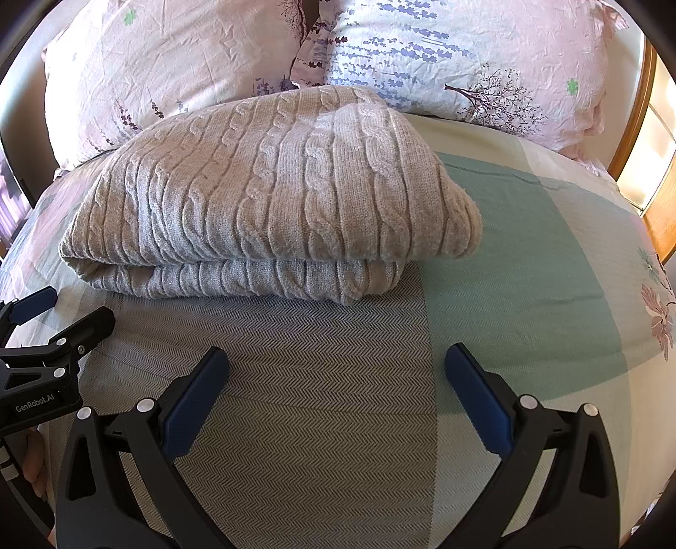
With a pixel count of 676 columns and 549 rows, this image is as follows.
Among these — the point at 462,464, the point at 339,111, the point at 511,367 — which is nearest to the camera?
the point at 462,464

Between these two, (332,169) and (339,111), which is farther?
(339,111)

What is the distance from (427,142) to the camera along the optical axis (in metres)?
0.220

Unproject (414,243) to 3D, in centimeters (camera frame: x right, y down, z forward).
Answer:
(3.0, -1.3, 9.3)

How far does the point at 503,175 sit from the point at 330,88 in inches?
7.17

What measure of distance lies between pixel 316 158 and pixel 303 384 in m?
0.095

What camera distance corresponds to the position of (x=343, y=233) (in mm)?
91

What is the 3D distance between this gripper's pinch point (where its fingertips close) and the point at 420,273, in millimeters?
60

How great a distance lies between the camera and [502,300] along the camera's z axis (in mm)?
120

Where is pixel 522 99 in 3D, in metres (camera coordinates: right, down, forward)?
(0.228, -0.216, 0.193)

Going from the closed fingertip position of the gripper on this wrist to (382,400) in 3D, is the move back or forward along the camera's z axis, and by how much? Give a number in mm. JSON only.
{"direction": "back", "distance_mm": 33}

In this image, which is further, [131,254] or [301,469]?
[131,254]

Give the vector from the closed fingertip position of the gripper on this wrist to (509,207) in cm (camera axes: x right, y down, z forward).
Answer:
(14.4, -9.5, 4.5)

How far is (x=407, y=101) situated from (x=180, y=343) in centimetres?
32.5

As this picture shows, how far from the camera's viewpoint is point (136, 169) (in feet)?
0.327

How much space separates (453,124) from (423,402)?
30.4cm

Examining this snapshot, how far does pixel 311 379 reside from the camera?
0.334 feet

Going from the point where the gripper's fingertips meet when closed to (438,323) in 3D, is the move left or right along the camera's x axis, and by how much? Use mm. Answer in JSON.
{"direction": "right", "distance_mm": 48}

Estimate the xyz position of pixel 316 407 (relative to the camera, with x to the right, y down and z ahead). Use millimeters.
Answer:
(-7, 52, 95)

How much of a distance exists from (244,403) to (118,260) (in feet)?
0.346

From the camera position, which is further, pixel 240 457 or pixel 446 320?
pixel 446 320

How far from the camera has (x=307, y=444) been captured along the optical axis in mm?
87

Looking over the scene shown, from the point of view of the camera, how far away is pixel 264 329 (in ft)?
0.378

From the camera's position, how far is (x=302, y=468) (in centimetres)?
8.0

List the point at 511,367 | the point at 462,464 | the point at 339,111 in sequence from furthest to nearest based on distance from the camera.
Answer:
the point at 339,111 > the point at 511,367 > the point at 462,464

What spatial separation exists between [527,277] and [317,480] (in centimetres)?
15.9

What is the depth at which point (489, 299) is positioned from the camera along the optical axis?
121mm
